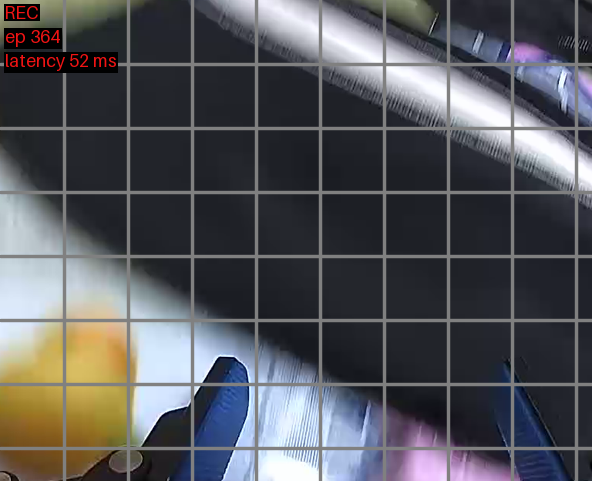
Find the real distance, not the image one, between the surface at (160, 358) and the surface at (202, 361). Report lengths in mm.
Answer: 14 millimetres
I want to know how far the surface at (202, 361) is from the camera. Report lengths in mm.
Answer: 157 millimetres
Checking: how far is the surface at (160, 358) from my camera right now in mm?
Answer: 154 millimetres
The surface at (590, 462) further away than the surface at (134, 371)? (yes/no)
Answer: No
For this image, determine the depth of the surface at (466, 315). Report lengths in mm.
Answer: 174 millimetres
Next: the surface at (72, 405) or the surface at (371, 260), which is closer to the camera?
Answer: The surface at (72, 405)
